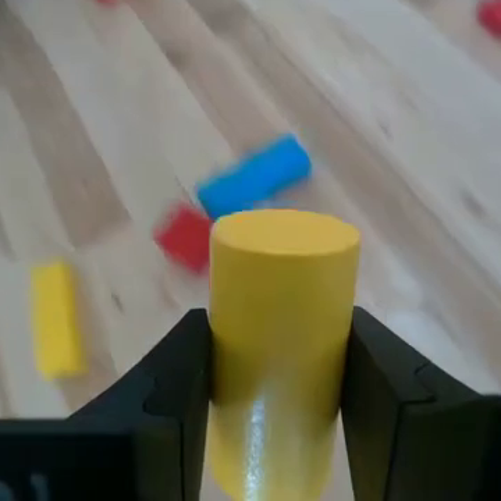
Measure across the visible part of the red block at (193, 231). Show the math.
True span ≈ 3.4 cm
Edge pixels: (173, 261), (204, 216)
Span in pixels = √((204 - 173)² + (261 - 216)²) = 55 px
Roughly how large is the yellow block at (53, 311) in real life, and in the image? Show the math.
True span ≈ 7.6 cm
Edge pixels: (47, 265), (63, 376)
Span in pixels = √((63 - 47)² + (376 - 265)²) = 112 px
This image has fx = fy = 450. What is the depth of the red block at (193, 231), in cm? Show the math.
Distance from the camera = focal length × true span / span in pixels = 450 × 3.4 / 55 = 27.8 cm
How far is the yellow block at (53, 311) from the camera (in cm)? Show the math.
Distance from the camera = focal length × true span / span in pixels = 450 × 7.6 / 112 = 30.5 cm
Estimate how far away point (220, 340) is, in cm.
9.1
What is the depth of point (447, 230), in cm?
27.5
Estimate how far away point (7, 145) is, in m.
0.382
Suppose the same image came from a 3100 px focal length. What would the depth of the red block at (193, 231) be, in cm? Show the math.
Distance from the camera = focal length × true span / span in pixels = 3100 × 3.4 / 55 = 191.6 cm
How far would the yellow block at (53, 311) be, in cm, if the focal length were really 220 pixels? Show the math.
Distance from the camera = focal length × true span / span in pixels = 220 × 7.6 / 112 = 14.9 cm
